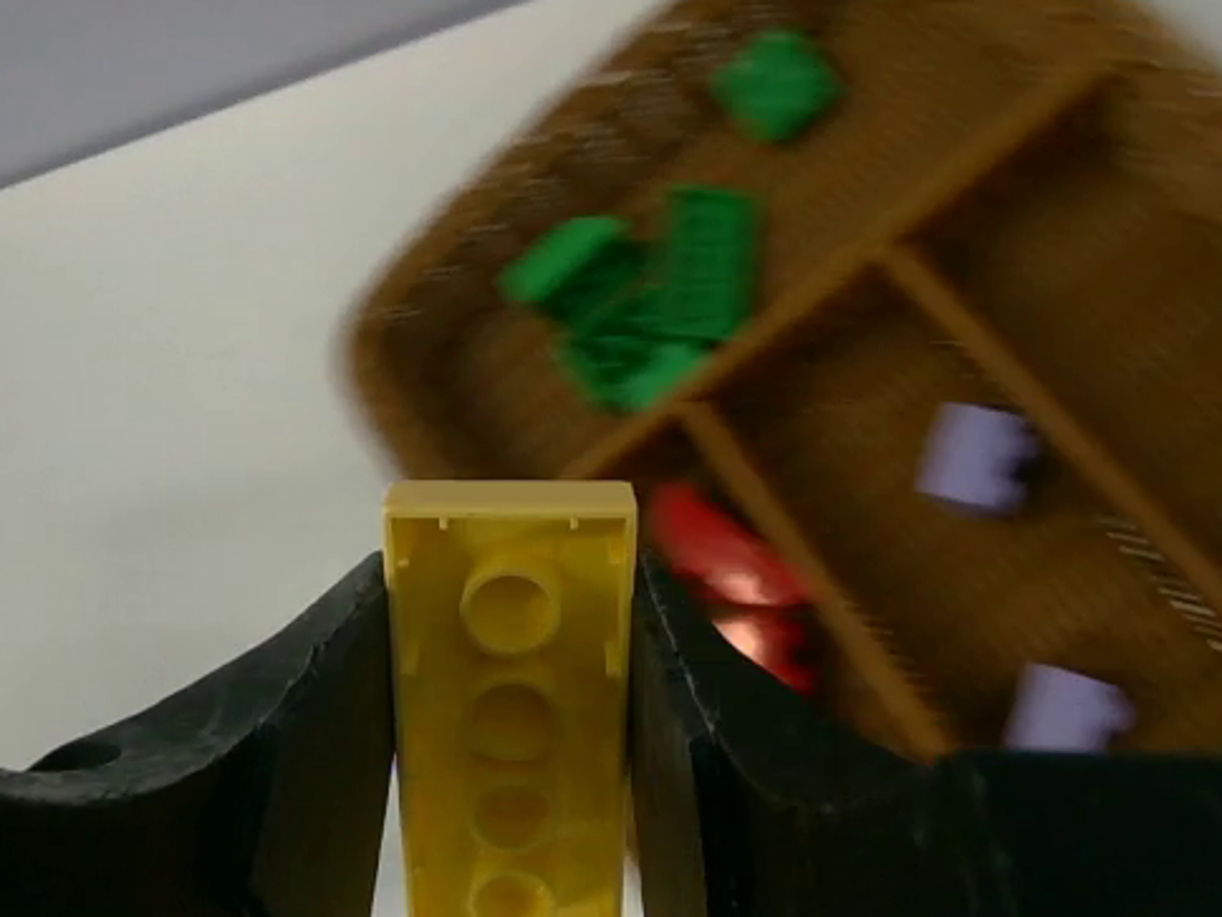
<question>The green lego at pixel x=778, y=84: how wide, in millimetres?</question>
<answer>39</answer>
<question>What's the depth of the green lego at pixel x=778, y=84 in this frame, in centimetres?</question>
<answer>38.4</answer>
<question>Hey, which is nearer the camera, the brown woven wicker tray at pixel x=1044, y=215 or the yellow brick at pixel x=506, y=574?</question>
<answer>yellow brick</answer>
